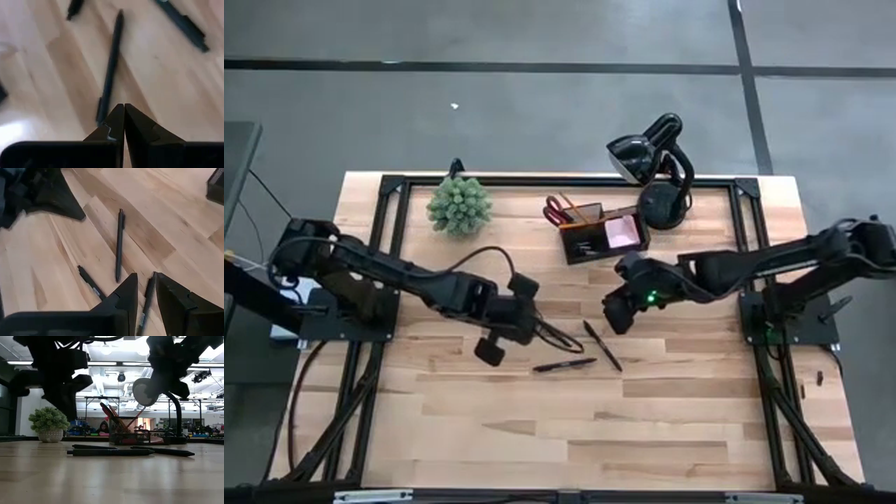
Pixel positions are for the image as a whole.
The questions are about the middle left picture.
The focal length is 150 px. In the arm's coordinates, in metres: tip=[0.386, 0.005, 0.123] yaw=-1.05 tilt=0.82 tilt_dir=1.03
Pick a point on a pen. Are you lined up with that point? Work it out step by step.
Pen: pixel (146, 303)
Spot straight below the gripper: (183, 291)
Gap right in the picture: about -0.053 m
Gap up in the picture: about -0.017 m
Picture right, in the arm's axes = (cos(yaw), sin(yaw)) = (cos(-1.05), sin(-1.05)) = (0.498, -0.867)
Picture up, in the arm's axes = (-sin(yaw), cos(yaw)) = (0.867, 0.498)
Move = gap right * picture right + gap up * picture up = -0.053 * (0.498, -0.867) + (-0.017) * (0.867, 0.498) = (-0.041, 0.037) m
Target = tip + move = (0.386, 0.005) + (-0.041, 0.037) = (0.345, 0.042) m
Distance to move = sqrt((-0.041)^2 + 0.037^2) = 0.055 m
Lined up (within 0.02 m)? 0.055 >= 0.02, so no
